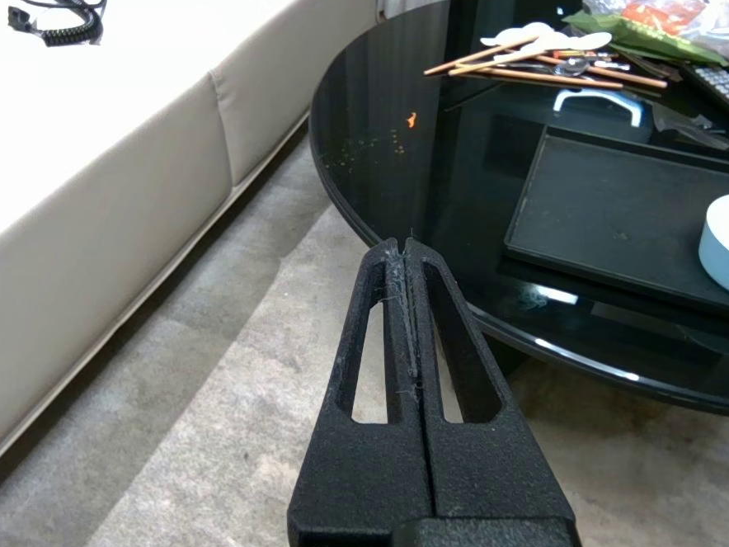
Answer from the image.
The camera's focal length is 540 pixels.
Operator: Depth to the spot at pixel (683,78), please. [cm] No need to be exact. Leave out the unit.
Robot: 81
Operator: what is distance of the spot at pixel (449,218) to the camera
[cm] No need to be exact. Leave out the unit.
Robot: 59
Operator: Please determine how far apart the spot at pixel (187,137) and the spot at pixel (195,158) are. [cm] No need to be exact. Leave out the unit.
Robot: 5
Operator: Work out how far the spot at pixel (107,345) is from the camera's viewpoint. [cm] No need to be exact. Leave out the unit.
Robot: 104
Operator: Distance from camera to the spot at pixel (52,114): does it exceed 100 centimetres?
Robot: No.
Operator: Depth estimate for the spot at pixel (187,137), please. [cm] No need to be exact. Leave out the unit.
Robot: 94
Operator: Estimate how far from the lens the spot at pixel (211,372) is. [cm] No need to be exact. Leave out the unit.
Robot: 99
Operator: depth of the spot at pixel (195,158)
[cm] No need to be exact. Leave out the unit.
Robot: 98
